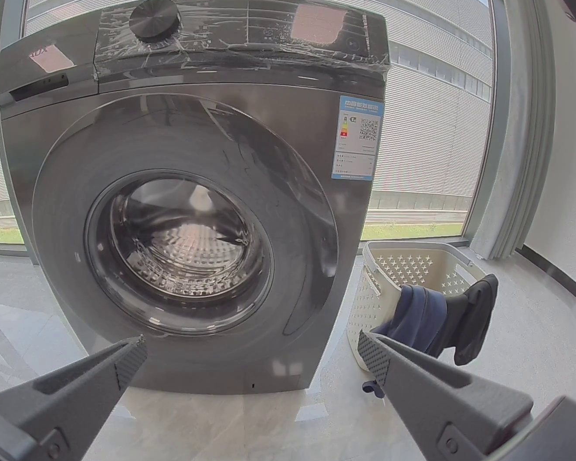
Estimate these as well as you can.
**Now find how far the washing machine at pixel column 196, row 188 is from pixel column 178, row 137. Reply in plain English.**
Straight-line distance, pixel column 178, row 137 to the washing machine at pixel column 196, row 188: 7.4 cm.

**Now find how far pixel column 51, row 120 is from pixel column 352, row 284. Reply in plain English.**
Straight-line distance, pixel column 352, row 284 to pixel column 51, row 120: 115.4 cm.

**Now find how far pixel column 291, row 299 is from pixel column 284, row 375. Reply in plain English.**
Straight-line distance, pixel column 284, row 375 to pixel column 291, row 299: 29.3 cm.

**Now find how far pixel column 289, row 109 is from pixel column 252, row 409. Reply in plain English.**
Straight-line distance, pixel column 252, row 409 to pixel column 289, row 109: 68.0 cm.

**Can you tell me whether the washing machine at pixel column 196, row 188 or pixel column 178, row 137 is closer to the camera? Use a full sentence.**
Depth-wise, of the washing machine at pixel column 196, row 188 and pixel column 178, row 137, the nearer is pixel column 178, row 137.

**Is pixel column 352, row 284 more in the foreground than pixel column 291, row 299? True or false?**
False

